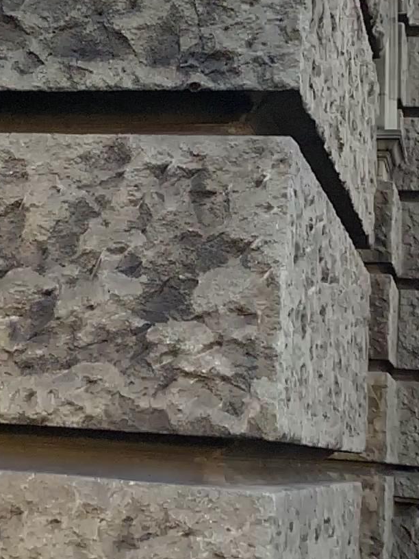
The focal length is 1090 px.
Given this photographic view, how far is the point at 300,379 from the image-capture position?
70.0 inches

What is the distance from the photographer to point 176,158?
1.60 meters

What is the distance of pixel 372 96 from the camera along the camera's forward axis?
1.72 m

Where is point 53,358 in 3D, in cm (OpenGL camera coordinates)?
(-23, -11, -160)

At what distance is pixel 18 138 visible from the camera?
169 cm

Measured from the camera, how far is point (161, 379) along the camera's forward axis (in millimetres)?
1556

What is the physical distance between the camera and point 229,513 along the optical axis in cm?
149

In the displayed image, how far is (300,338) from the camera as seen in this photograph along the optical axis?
1760mm

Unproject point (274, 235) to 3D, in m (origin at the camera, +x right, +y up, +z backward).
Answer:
(0.10, 0.07, -1.64)

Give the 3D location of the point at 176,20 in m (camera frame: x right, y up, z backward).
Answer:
(-0.05, 0.40, -1.65)

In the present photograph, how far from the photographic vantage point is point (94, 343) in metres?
1.59

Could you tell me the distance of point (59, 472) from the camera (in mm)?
1575
